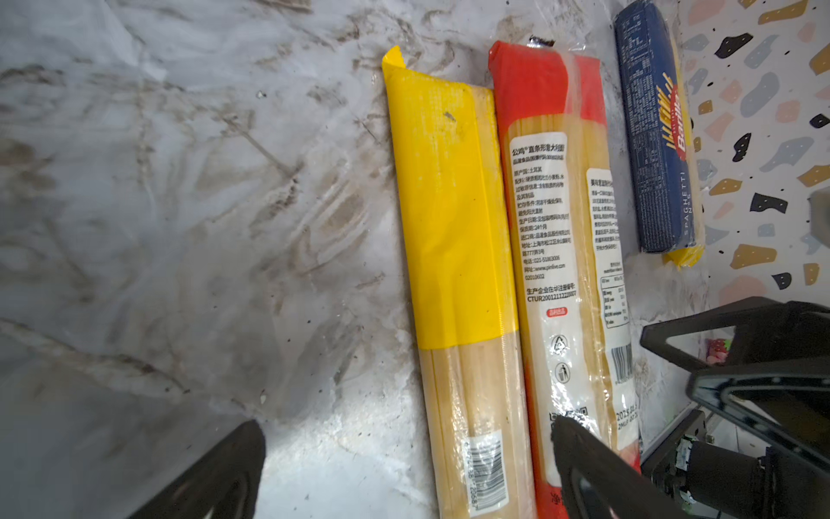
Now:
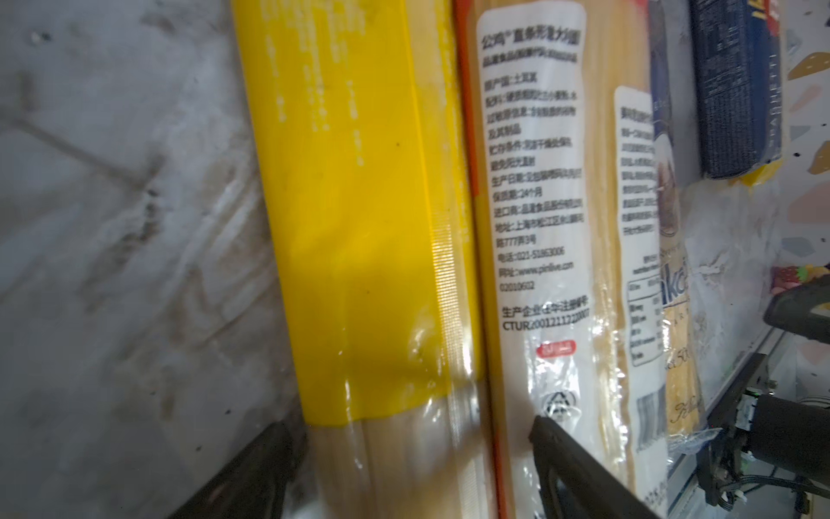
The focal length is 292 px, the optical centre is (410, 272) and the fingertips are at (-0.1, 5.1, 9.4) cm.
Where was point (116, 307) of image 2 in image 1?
[265, 239]
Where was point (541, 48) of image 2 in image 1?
[543, 155]
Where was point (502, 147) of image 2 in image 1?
[524, 204]
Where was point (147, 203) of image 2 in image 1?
[291, 186]
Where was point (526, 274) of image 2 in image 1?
[539, 270]
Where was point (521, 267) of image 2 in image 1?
[536, 266]
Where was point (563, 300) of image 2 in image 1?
[560, 284]
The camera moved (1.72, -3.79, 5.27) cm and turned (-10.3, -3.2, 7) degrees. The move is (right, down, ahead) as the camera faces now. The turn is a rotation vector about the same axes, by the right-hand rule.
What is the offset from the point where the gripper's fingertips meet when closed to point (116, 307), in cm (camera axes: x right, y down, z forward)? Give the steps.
Match in image 1: (265, 239)
Lens distortion: small
With the camera's turn undone = (265, 239) rotated by (10.3, 3.2, -7) degrees = (275, 203)
Shift in x = 275 - 116 = 159 px
Pixels from centre = 275 - 410 = -135 px
Depth = (focal length * move right - pixels from centre * move ahead) / shift = (292 * 1.72 - (-135) * 5.27) / 159 = (502.24 - (-711.45)) / 159 = 1213.69 / 159 = 7.6 cm
Right of the camera = (x - centre x) * depth / focal length = (116 - 410) * 7.6 / 292 = -7.7 cm
Down from the camera = (y - centre y) * depth / focal length = (307 - 272) * 7.6 / 292 = 0.9 cm
Offset = (right, down, depth) - fingertips = (-7.7, 0.9, 7.6) - (-0.1, 5.1, 9.4) = (-7.6, -4.2, -1.8) cm
Between the fingers? no
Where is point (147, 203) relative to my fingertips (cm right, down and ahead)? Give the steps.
Match in image 1: (291, 186)
Lens distortion: small
With the camera's turn undone = (291, 186) rotated by (10.3, 3.2, -7) degrees = (289, 143)
Shift in x = 289 - 147 = 142 px
Pixels from centre = 289 - 410 = -121 px
Depth = (focal length * move right - pixels from centre * move ahead) / shift = (292 * 1.72 - (-121) * 5.27) / 142 = (502.24 - (-637.67)) / 142 = 1139.91 / 142 = 8.0 cm
Right of the camera = (x - centre x) * depth / focal length = (147 - 410) * 8.0 / 292 = -7.2 cm
Down from the camera = (y - centre y) * depth / focal length = (203 - 272) * 8.0 / 292 = -1.9 cm
Offset = (right, down, depth) - fingertips = (-7.2, -1.9, 8.0) - (-0.1, 5.1, 9.4) = (-7.1, -7.0, -1.4) cm
Between the fingers? no
